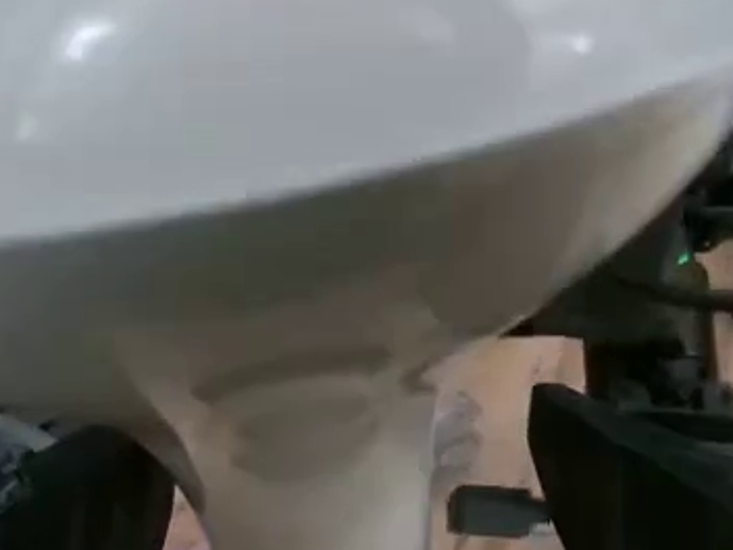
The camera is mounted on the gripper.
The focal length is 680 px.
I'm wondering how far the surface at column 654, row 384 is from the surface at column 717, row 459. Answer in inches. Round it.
9 inches

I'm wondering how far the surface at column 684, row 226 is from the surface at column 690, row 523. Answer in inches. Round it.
10 inches

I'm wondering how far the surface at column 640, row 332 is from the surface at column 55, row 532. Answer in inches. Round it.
10 inches

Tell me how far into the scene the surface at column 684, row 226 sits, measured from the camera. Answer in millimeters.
298 millimeters

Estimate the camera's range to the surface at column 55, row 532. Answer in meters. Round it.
0.06 meters

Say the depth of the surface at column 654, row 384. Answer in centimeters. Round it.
30 centimeters

